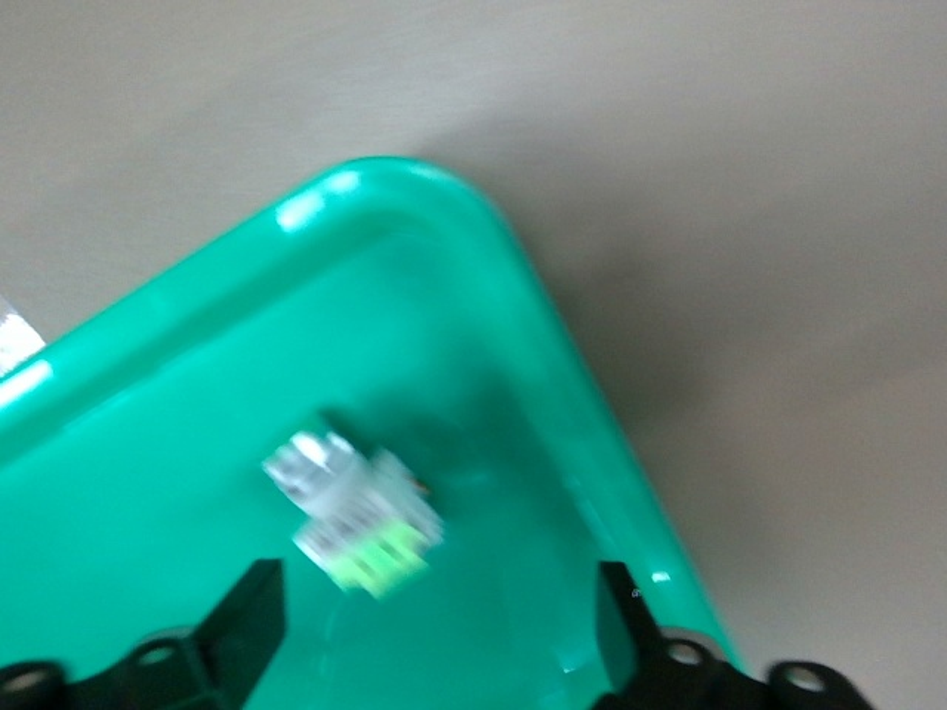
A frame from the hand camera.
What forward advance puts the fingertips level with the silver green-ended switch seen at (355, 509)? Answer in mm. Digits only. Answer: 32
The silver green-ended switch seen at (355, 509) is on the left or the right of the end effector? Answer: left
